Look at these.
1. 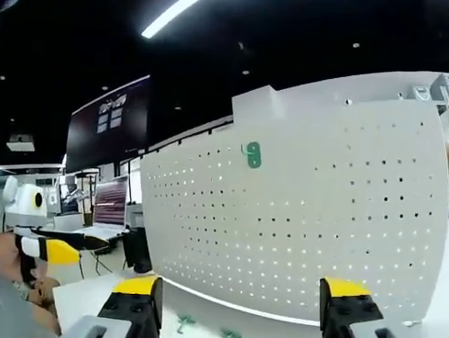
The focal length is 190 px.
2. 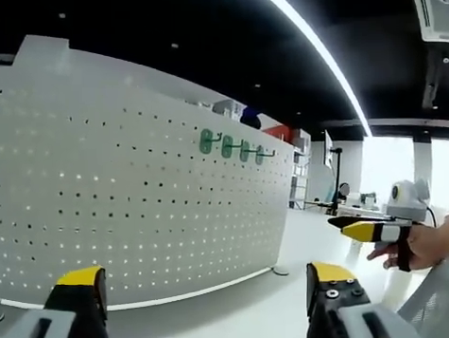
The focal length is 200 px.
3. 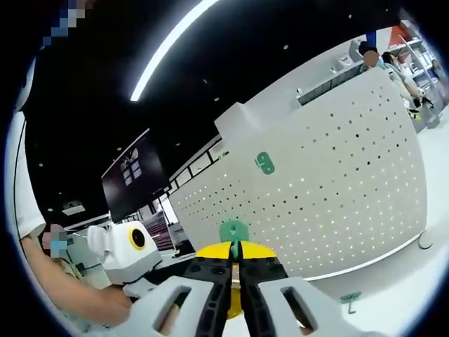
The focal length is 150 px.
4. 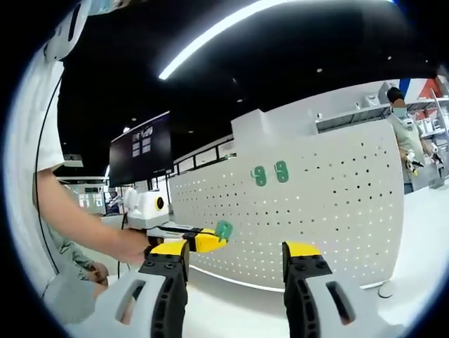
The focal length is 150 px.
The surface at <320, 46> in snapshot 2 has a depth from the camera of 181.0 cm.
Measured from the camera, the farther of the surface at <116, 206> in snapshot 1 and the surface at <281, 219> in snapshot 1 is the surface at <116, 206> in snapshot 1.
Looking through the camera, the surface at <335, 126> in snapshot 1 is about 24.7 cm away.
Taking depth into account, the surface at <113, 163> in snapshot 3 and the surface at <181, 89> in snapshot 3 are 196.1 cm apart.
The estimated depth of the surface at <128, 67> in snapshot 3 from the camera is 116.5 cm.
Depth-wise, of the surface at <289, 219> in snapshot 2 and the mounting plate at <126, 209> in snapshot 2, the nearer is the mounting plate at <126, 209> in snapshot 2.
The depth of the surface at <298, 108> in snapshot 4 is 249.5 cm.
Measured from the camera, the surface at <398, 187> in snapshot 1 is 18.7 cm away.
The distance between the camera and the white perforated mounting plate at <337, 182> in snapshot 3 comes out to 21.3 cm.
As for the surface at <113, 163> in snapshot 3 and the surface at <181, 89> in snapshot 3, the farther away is the surface at <181, 89> in snapshot 3.
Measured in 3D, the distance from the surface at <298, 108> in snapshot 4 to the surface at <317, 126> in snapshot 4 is 76.7 cm.
